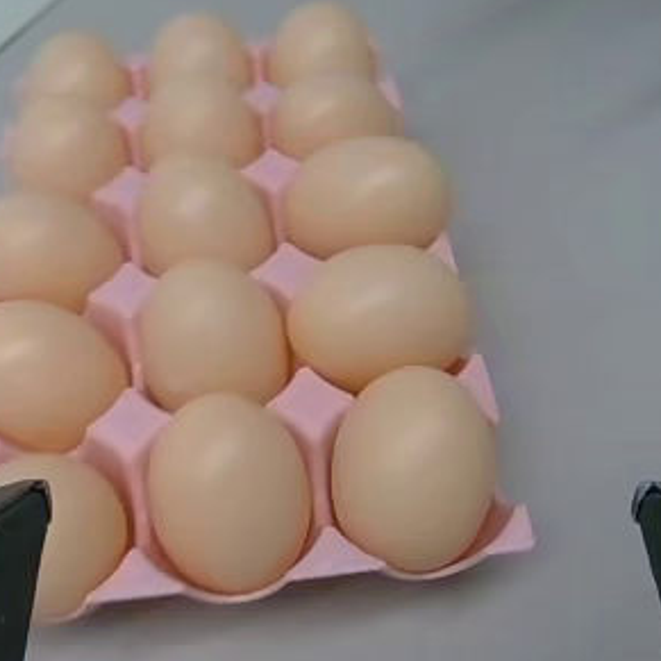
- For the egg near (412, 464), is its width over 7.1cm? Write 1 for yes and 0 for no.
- 0
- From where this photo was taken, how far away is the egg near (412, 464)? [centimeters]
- 19.9cm, roughly.
